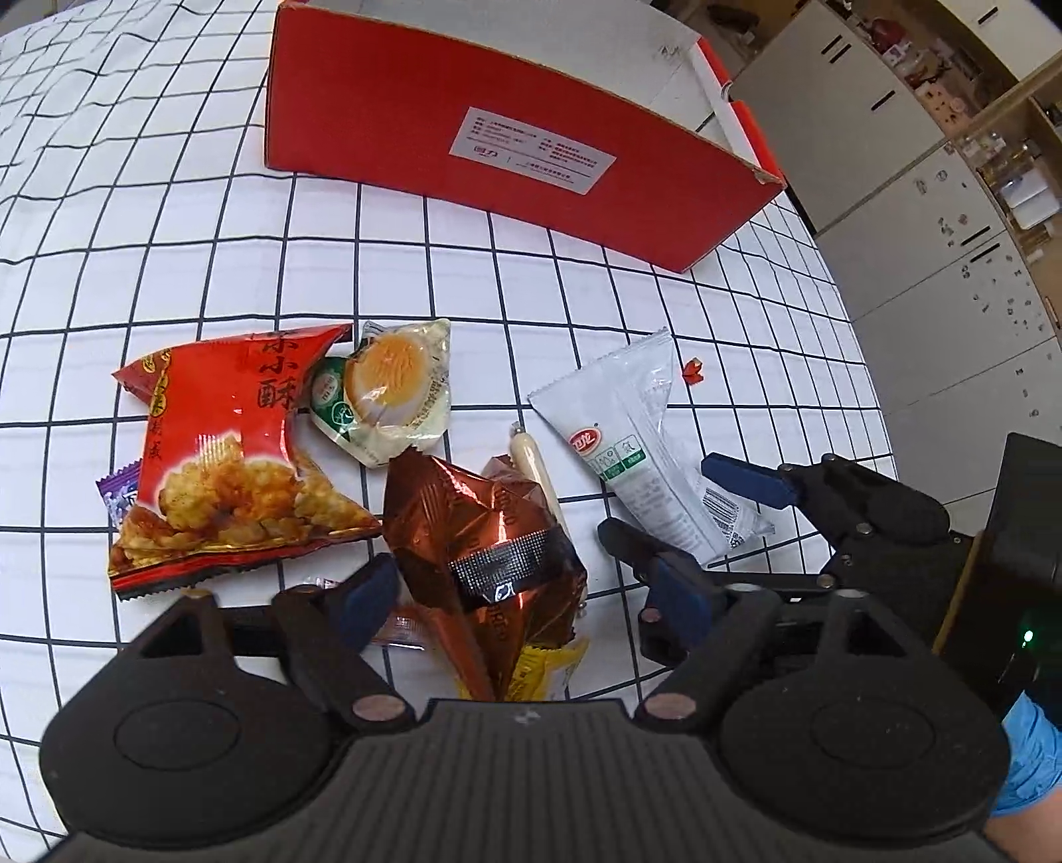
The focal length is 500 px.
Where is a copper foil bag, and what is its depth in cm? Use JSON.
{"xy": [496, 579], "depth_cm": 13.9}
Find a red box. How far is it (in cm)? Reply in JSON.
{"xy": [455, 100], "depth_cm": 18.8}
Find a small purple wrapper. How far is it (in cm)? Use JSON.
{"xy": [119, 486], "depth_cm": 14.6}
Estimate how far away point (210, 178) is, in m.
0.20
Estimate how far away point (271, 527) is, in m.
0.14
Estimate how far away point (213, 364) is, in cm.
13.2
